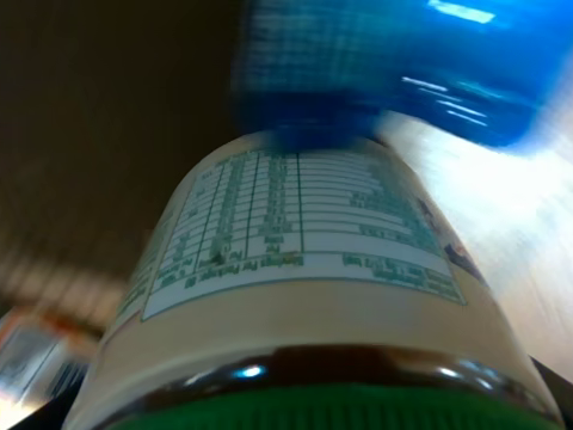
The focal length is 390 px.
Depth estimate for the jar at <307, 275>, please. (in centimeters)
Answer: Looks like 5.3 centimetres.
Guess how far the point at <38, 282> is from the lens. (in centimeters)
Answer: The depth is 11.1 centimetres.
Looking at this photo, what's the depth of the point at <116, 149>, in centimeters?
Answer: Around 9.0 centimetres.
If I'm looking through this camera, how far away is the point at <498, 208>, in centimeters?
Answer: Looks like 10.0 centimetres.
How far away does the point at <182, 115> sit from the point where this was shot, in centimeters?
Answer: I'd say 8.6 centimetres.
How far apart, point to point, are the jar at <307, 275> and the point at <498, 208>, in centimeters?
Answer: Somewhere around 7.1 centimetres.
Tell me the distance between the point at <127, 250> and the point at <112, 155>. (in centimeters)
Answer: About 2.7 centimetres.
